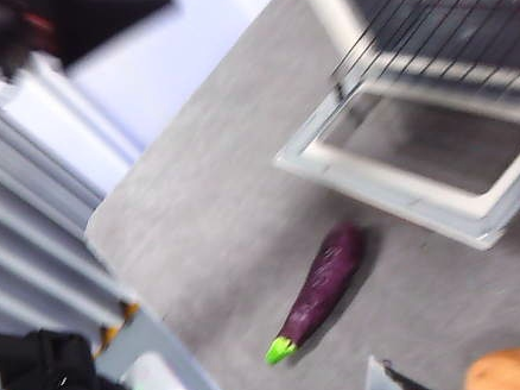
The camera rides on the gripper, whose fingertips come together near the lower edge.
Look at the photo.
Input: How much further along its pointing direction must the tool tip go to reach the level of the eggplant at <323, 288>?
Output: 38.1 centimetres
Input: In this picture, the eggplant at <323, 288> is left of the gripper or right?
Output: Right
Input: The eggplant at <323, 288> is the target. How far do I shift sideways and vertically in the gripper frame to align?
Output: Right 13.4 centimetres and down 13.7 centimetres
